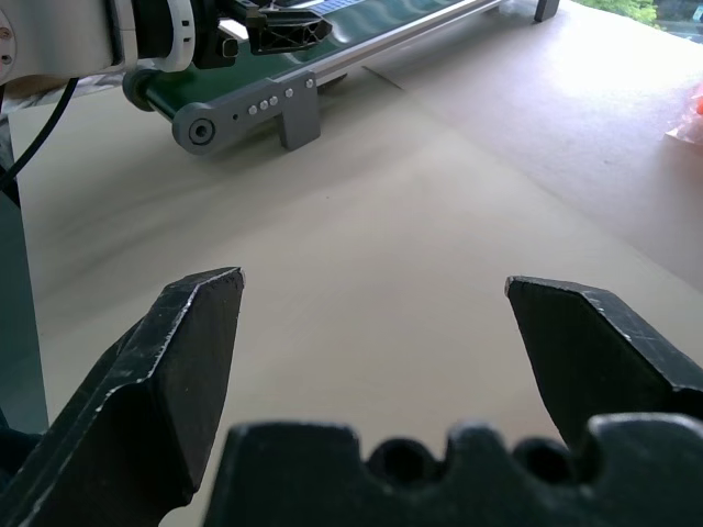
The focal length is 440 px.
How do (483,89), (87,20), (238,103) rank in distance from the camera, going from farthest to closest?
(483,89), (238,103), (87,20)

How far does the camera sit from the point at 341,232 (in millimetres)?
308

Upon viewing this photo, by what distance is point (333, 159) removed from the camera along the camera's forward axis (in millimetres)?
361

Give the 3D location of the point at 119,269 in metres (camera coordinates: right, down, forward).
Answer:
(-0.152, 0.005, 0.290)

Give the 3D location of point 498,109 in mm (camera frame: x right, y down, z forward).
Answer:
(144, -145, 408)

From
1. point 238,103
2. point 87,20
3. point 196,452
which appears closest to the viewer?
point 196,452

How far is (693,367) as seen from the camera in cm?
6.0

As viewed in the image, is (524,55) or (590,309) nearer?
(590,309)

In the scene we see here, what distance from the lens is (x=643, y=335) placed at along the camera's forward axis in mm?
66

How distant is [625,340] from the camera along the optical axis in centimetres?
6.5

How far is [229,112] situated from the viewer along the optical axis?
29.3 cm

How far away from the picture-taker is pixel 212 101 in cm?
28.9

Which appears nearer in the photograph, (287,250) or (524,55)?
(287,250)

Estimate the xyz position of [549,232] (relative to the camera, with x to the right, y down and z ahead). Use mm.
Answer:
(142, -21, 300)

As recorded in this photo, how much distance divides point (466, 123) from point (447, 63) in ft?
0.362

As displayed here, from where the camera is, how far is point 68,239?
0.306 metres

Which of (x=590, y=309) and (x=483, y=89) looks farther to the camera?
(x=483, y=89)

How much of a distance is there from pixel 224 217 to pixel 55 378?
147 millimetres

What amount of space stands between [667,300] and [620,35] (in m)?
0.387

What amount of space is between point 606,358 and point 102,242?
0.320 m

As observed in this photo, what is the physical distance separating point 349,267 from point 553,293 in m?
0.206

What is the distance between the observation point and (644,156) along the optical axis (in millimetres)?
348

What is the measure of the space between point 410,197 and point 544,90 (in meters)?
0.213
